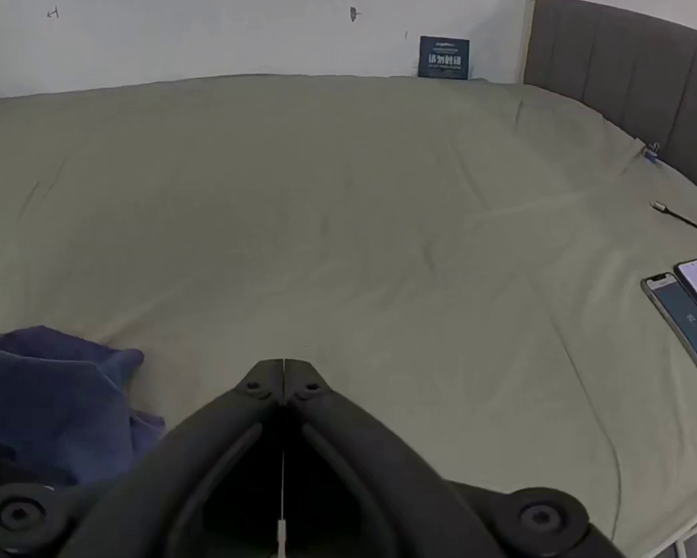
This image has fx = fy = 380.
Straight-line distance, the surface at (x=79, y=95) to the surface at (x=354, y=346) in centimeters? Answer: Somewhere around 107.4 centimeters.
Report the depth value at the surface at (x=234, y=225). Measure in centimeters. Answer: That's 40.1 centimeters.
Depth-wise, the surface at (x=79, y=95) or the surface at (x=402, y=147): which comes first? Answer: That's the surface at (x=402, y=147).
What distance is there between the surface at (x=234, y=225) and the surface at (x=38, y=64) in centimeters? Answer: Looks like 116.1 centimeters.
What distance is the surface at (x=354, y=346) from the camera at in centimeters? Answer: That's 31.0 centimeters.
How far off is the surface at (x=373, y=492) from whoever took this picture in centimeters? Answer: It's about 6.4 centimeters away.
